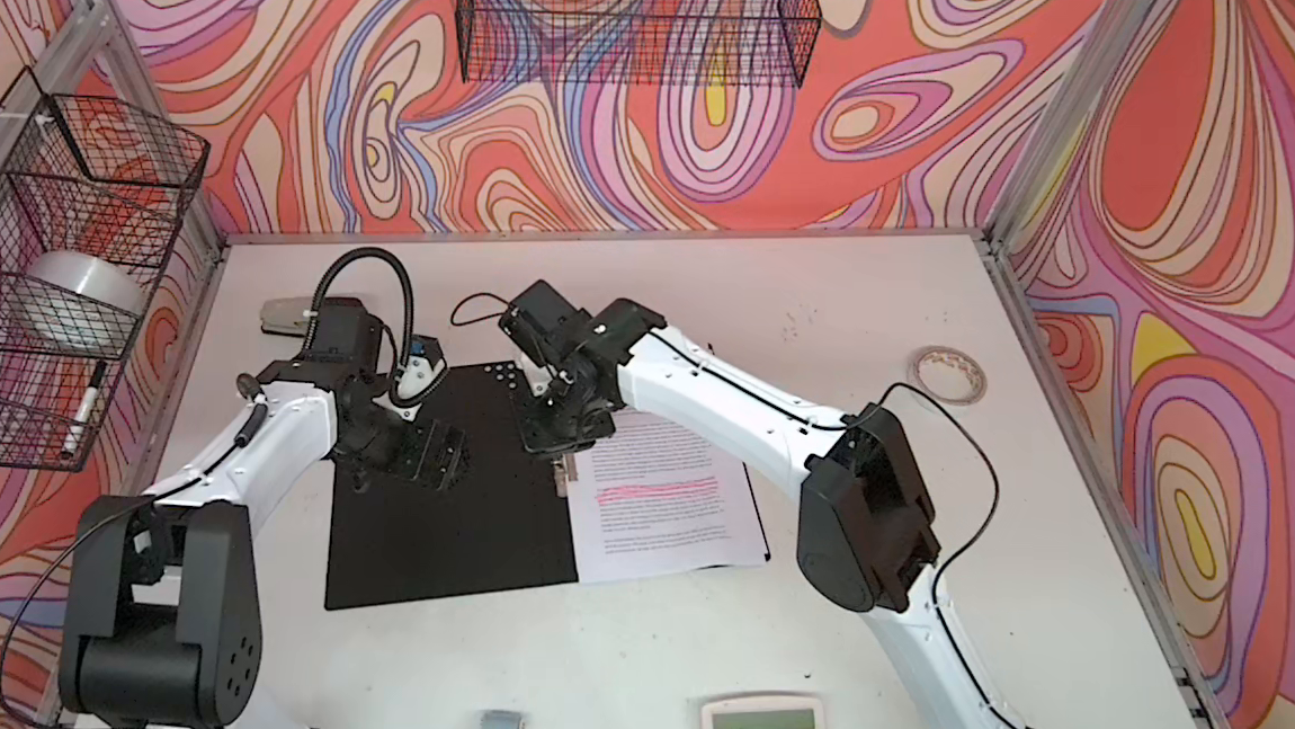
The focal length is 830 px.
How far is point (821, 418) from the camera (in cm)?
59.1
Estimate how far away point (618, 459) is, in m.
0.994
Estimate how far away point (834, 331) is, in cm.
112.7
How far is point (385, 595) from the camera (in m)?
0.893
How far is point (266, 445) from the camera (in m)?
0.564
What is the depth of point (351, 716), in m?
0.860
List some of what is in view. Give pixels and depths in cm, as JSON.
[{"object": "grey tape roll in basket", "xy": [121, 291], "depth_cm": 75.0}]
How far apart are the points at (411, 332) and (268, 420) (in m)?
0.261
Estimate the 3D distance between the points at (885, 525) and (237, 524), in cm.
43.1
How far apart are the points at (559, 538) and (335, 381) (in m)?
0.380
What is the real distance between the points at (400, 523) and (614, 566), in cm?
24.7
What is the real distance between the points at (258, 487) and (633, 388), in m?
0.291
